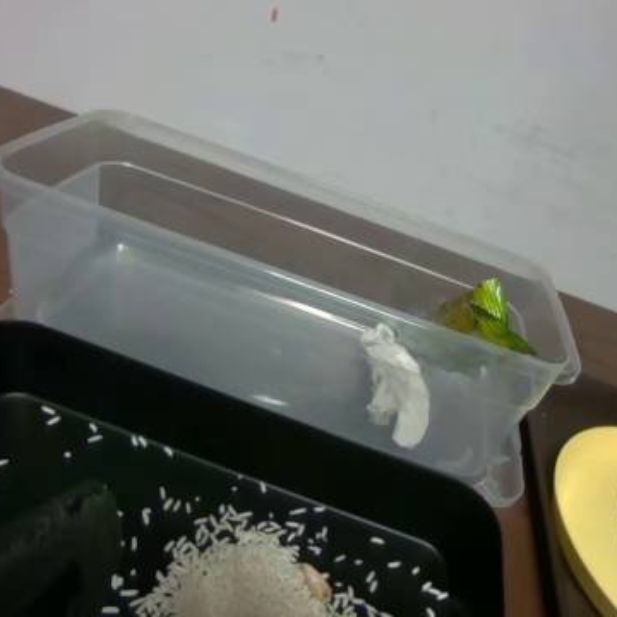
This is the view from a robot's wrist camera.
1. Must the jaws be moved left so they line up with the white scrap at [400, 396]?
no
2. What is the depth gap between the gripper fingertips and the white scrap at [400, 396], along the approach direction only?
Counting only the direction the gripper points, the white scrap at [400, 396] is ahead of the jaw tips by 7.0 inches.
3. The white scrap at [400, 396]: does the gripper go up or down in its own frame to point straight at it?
In the tool frame, the vertical direction toward the white scrap at [400, 396] is down.
